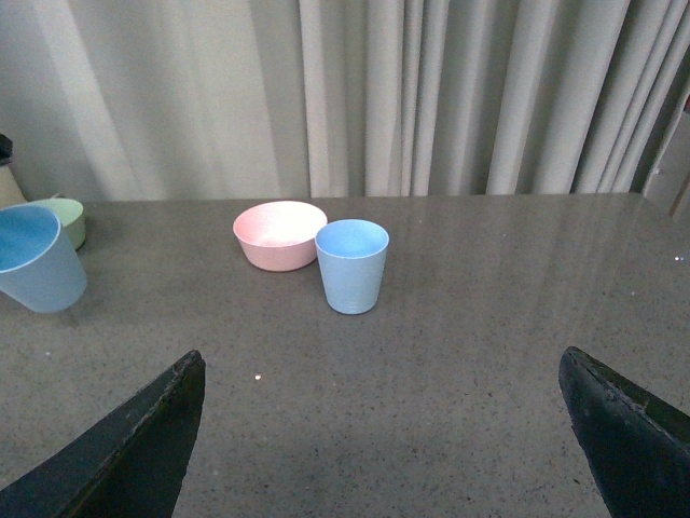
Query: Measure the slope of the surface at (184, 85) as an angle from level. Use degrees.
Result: 86
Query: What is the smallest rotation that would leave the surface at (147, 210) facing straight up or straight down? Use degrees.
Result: 0
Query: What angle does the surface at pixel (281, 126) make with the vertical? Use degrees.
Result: 4
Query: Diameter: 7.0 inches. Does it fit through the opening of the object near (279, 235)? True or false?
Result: False.
